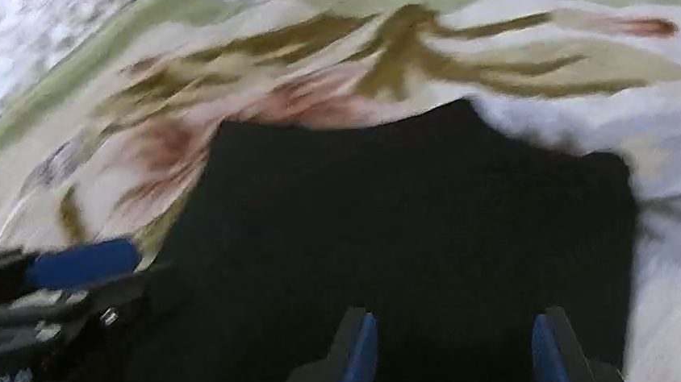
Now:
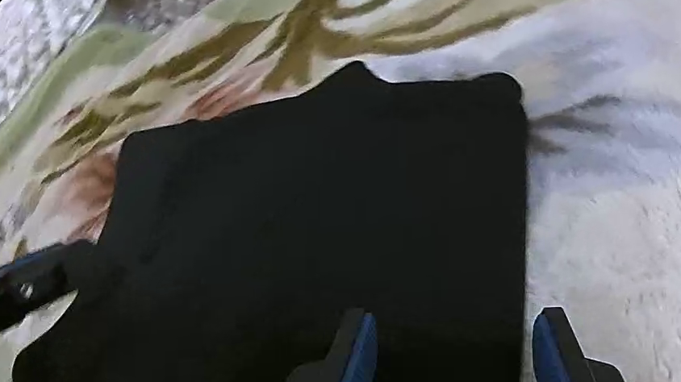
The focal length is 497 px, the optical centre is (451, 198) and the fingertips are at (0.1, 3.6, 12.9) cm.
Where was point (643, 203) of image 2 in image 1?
out of view
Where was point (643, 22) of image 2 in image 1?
out of view
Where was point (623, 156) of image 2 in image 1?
out of view
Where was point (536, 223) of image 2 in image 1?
[636, 311]
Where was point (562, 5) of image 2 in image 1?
[671, 85]
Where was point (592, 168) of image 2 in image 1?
out of view
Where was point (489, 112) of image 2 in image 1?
[606, 188]
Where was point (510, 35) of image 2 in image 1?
[618, 105]
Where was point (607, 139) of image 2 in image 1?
out of view
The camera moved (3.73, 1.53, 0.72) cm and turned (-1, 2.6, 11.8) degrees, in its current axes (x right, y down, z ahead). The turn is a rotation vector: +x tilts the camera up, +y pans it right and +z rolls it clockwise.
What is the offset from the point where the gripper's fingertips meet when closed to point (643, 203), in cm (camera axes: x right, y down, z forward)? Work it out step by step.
In image 1: out of view, so can't triangulate
Estimated depth ≈ 16.0 cm
Right of the camera ≈ 6.5 cm
Down from the camera ≈ 0.2 cm
From the fingertips = (right, down, depth) - fingertips = (6.5, 0.2, 16.0) - (0.1, 3.6, 12.9) = (6.4, -3.4, 3.1) cm
Would the fingertips close on that exact spot? no
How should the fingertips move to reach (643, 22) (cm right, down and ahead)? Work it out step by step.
In image 1: out of view, so can't triangulate
Estimated depth ≈ 23.6 cm
Right of the camera ≈ 10.1 cm
Down from the camera ≈ -9.3 cm
From the fingertips = (right, down, depth) - fingertips = (10.1, -9.3, 23.6) - (0.1, 3.6, 12.9) = (10.0, -12.9, 10.7) cm
Would the fingertips close on that exact spot? no
